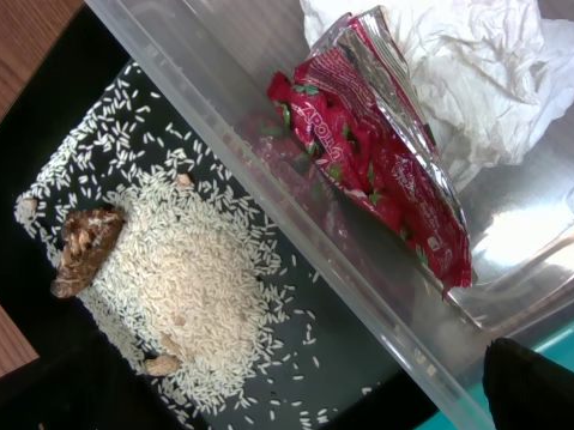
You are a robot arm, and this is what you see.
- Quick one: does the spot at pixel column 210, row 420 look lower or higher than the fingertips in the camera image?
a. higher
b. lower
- b
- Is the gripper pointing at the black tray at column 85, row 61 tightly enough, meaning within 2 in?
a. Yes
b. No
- b
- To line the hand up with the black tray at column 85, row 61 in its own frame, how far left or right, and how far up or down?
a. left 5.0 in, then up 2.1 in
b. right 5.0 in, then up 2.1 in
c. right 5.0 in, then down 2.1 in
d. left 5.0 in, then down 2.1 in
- a
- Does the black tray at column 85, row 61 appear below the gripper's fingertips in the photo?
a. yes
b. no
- b
